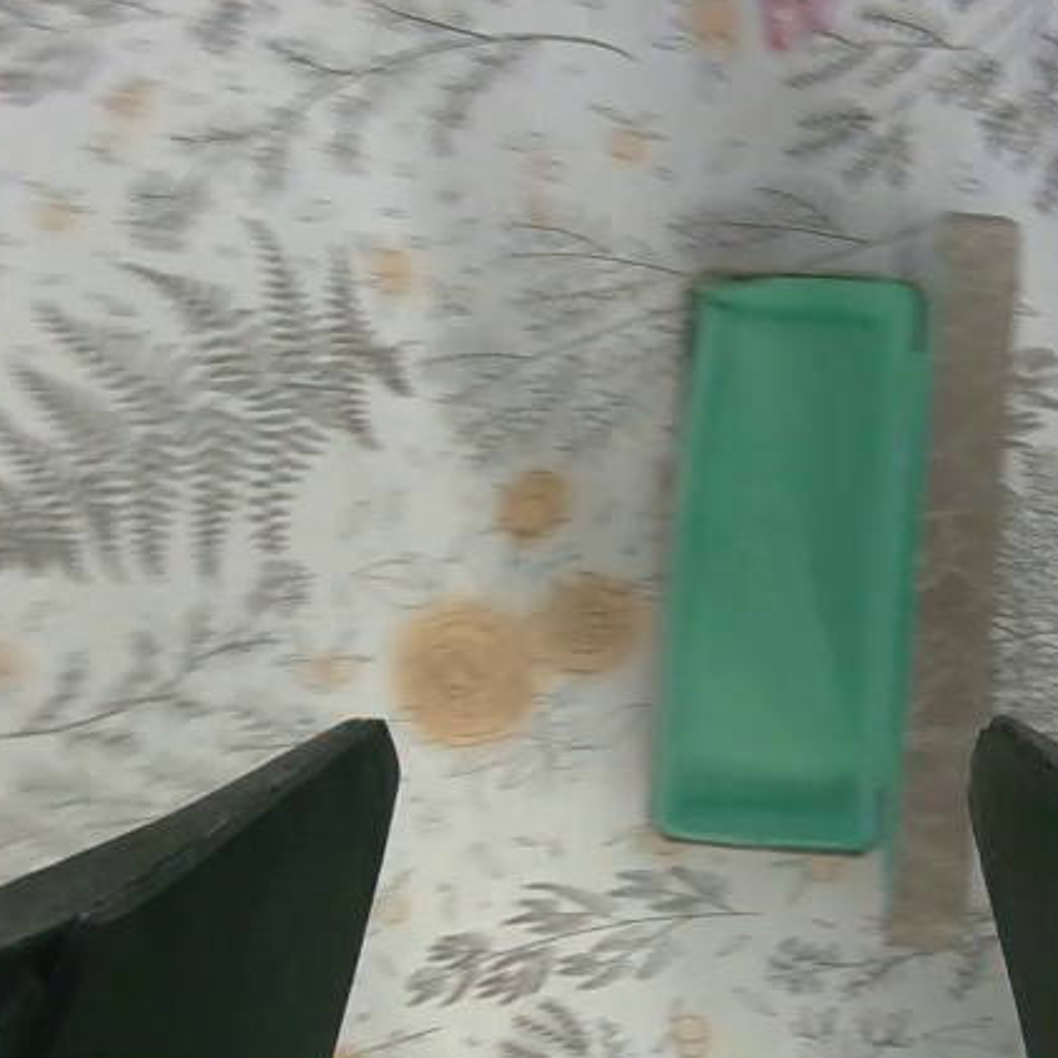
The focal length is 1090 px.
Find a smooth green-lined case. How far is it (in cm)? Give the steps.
Position in the image: (808, 377)
Endpoints: (769, 847), (817, 277)
Span in the image = sqrt((817 - 769)^2 + (847 - 277)^2) = 572 px
Physical span ≈ 15.9 cm
Distance from the camera = focal length * physical span / span in the image = 1090 * 15.9 / 572 = 30.3 cm
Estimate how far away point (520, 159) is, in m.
0.31
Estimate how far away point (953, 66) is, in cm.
30.0
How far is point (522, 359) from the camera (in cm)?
31.8
